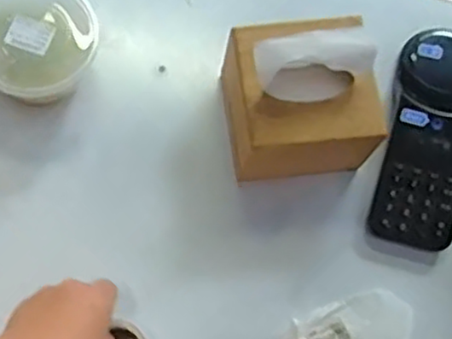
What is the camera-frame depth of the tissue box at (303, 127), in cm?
58.4
